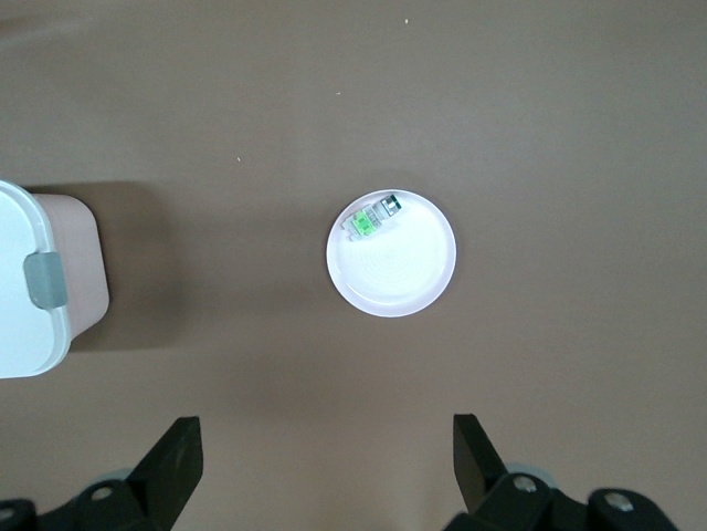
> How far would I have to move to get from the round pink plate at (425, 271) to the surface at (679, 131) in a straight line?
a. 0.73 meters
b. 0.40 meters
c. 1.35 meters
b
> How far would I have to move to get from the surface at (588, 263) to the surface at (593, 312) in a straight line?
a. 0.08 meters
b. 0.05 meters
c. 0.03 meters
a
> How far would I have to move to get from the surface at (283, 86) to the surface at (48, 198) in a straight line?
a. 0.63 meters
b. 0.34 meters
b
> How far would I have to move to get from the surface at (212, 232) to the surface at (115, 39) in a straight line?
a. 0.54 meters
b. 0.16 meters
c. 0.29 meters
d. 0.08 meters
c
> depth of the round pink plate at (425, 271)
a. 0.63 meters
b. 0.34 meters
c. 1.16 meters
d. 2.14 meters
a
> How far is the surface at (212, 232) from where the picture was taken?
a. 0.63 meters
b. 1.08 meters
a
